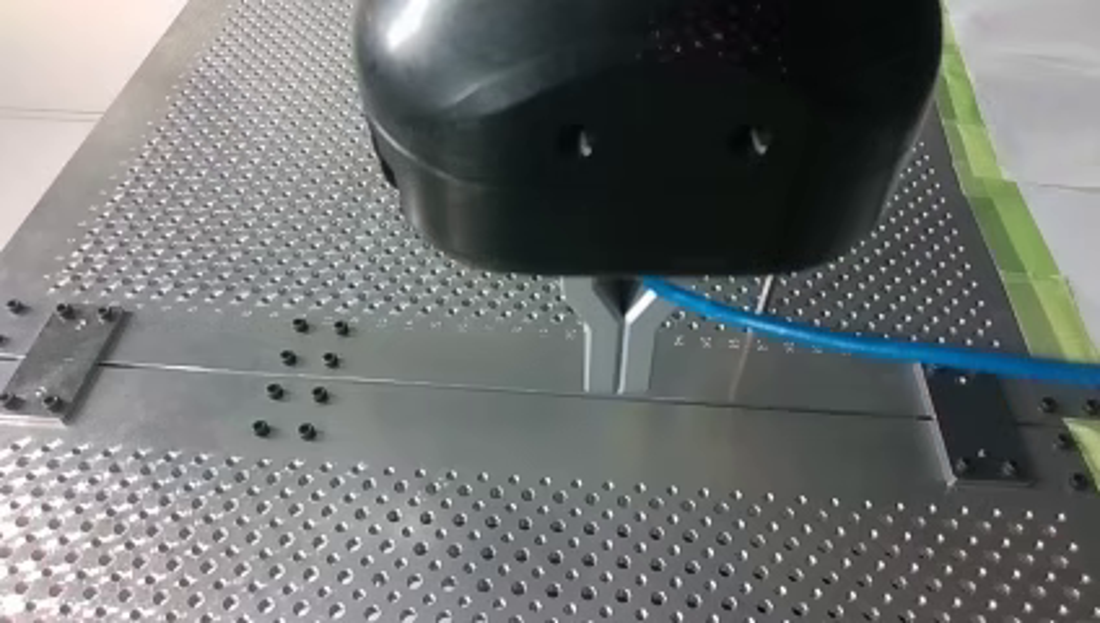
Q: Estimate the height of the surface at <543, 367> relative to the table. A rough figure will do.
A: 0 centimetres
